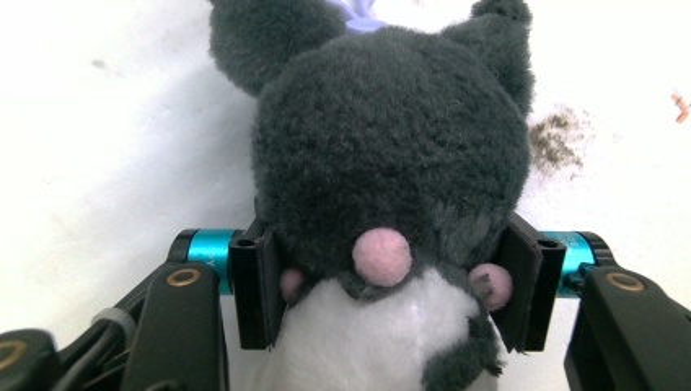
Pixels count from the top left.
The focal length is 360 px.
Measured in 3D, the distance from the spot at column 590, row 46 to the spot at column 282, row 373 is 6.1 inches.
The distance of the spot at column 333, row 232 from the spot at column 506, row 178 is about 1.3 inches.
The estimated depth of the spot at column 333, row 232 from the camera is 2.6 inches.
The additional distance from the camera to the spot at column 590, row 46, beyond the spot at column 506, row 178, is 2.7 inches.
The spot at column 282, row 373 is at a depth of 2.4 inches.
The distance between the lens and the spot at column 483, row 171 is 2.5 inches.
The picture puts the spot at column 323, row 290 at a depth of 2.5 inches.
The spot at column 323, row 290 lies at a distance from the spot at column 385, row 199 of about 0.8 inches.
